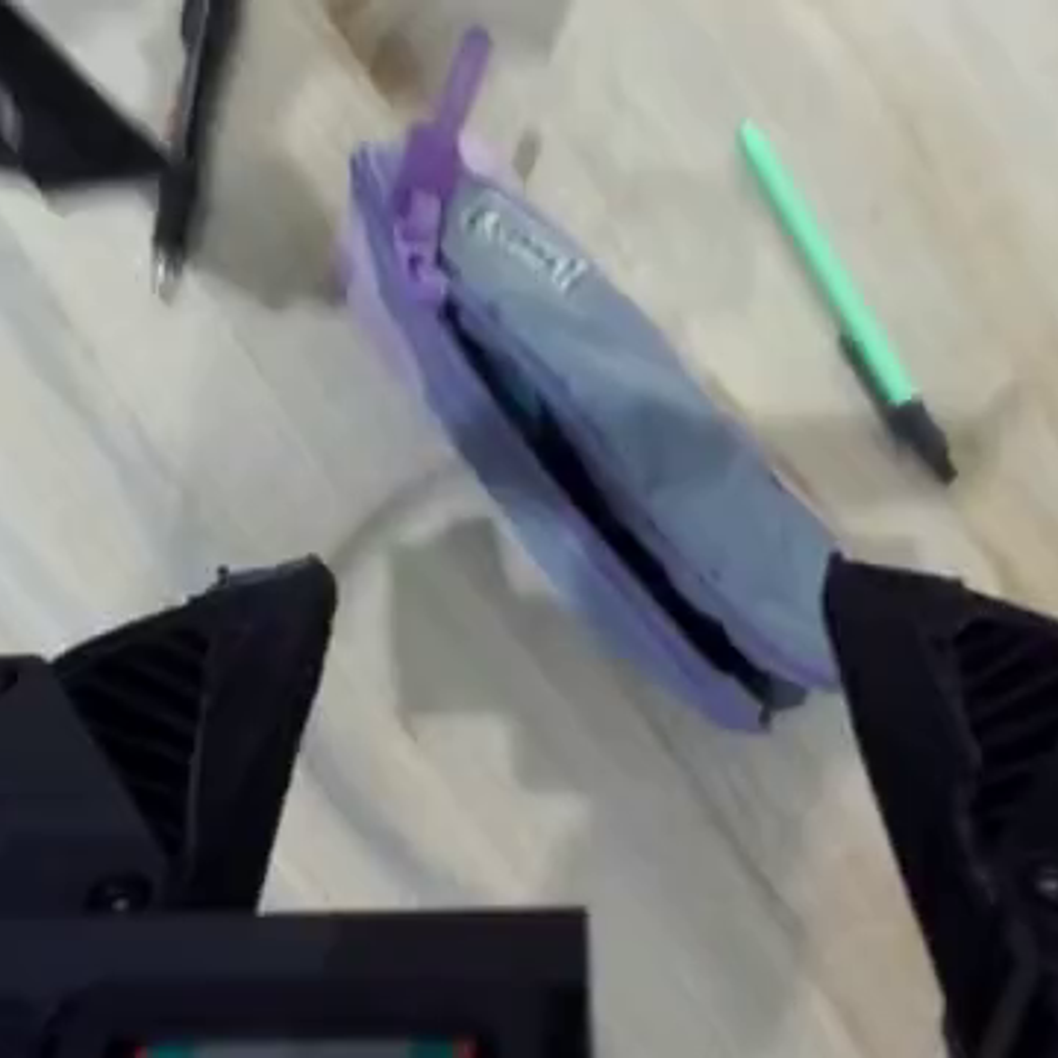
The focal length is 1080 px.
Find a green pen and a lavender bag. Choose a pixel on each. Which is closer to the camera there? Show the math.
Green pen: pixel (868, 342), depth ≈ 37.8 cm
Lavender bag: pixel (680, 548), depth ≈ 30.5 cm
Comparison: 30.5 < 37.8
Closer to the camera: lavender bag
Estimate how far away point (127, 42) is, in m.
0.378
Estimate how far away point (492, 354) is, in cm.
29.5
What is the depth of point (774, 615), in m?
0.309
